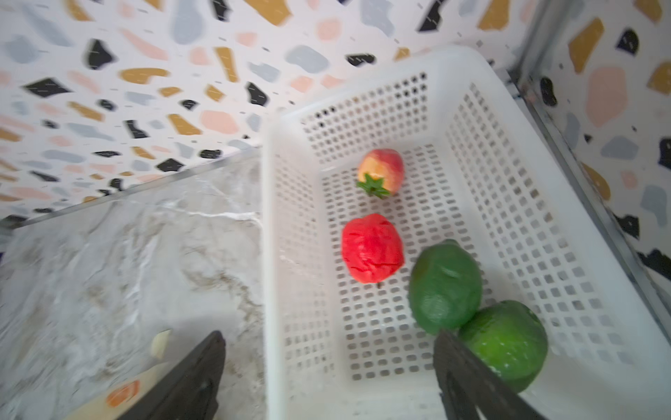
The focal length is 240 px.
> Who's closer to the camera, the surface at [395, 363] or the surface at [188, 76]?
Pretty sure it's the surface at [395, 363].
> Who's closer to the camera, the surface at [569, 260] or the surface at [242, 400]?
Pretty sure it's the surface at [569, 260].
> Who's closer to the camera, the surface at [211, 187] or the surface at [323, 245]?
Pretty sure it's the surface at [323, 245].
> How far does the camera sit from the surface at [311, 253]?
I'd estimate 11.6 inches.
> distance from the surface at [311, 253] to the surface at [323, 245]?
That's roughly 1.3 inches.
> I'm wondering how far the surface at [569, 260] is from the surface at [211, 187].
Best guess: 19.4 inches.
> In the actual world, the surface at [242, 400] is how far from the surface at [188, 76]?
About 16.5 inches, straight-line.
